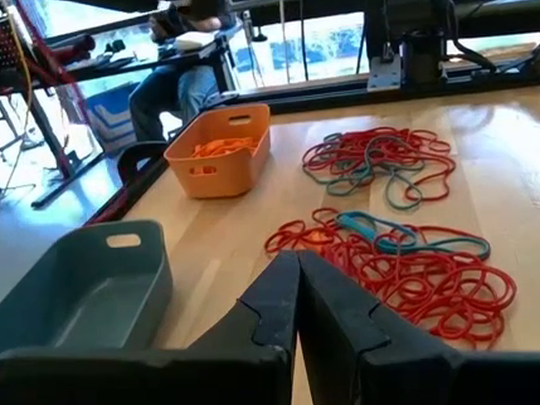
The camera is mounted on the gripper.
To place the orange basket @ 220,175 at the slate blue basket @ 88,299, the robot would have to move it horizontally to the left in the image.
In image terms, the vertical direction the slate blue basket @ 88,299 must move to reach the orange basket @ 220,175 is up.
